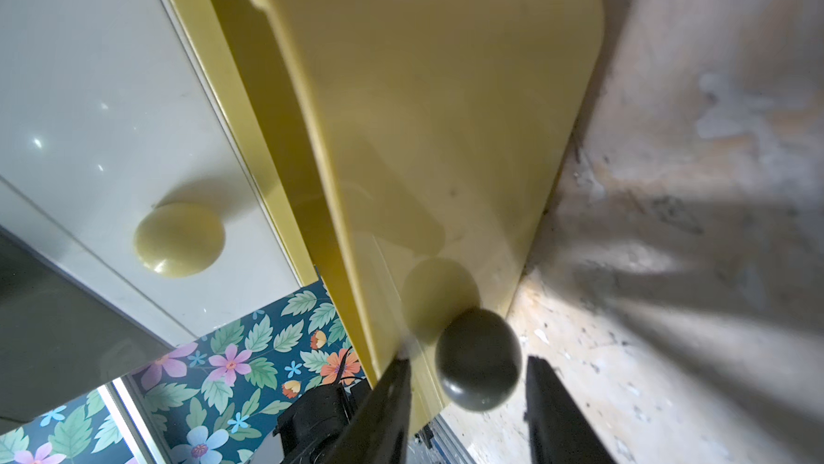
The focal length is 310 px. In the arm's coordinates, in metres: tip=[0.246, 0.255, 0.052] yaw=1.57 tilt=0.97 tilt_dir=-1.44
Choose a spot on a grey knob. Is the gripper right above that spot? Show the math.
Grey knob: at (477, 349)
Where the gripper would land: (460, 377)
Offset right in the picture ≈ 0.002 m
Offset up in the picture ≈ 0.011 m
Picture right, in the arm's axes = (cos(yaw), sin(yaw)) = (cos(1.57), sin(1.57)) = (0.001, 1.000)
Picture up, in the arm's axes = (-sin(yaw), cos(yaw)) = (-1.000, 0.001)
Move = offset right × picture right + offset up × picture up = 0.002 × (0.001, 1.000) + 0.011 × (-1.000, 0.001) = (-0.011, 0.002) m
Target = tip + move = (0.246, 0.255) + (-0.011, 0.002) = (0.235, 0.257) m
Length of the move = √((-0.011)² + 0.002²) = 0.011 m
Lined up (within 0.02 m)? 0.011 < 0.02, so yes
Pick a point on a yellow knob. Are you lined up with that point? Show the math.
Yellow knob: at (179, 236)
Where the gripper would land: (460, 377)
Offset right in the picture ≈ -0.095 m
Offset up in the picture ≈ 0.017 m
Picture right, in the arm's axes = (cos(yaw), sin(yaw)) = (cos(1.57), sin(1.57)) = (0.001, 1.000)
Picture up, in the arm's axes = (-sin(yaw), cos(yaw)) = (-1.000, 0.001)
Move = offset right × picture right + offset up × picture up = -0.095 × (0.001, 1.000) + 0.017 × (-1.000, 0.001) = (-0.017, -0.095) m
Target = tip + move = (0.246, 0.255) + (-0.017, -0.095) = (0.229, 0.160) m
Length of the move = √((-0.017)² + (-0.095)²) = 0.097 m
Lined up (within 0.02 m)? 0.097 ≥ 0.02, so no
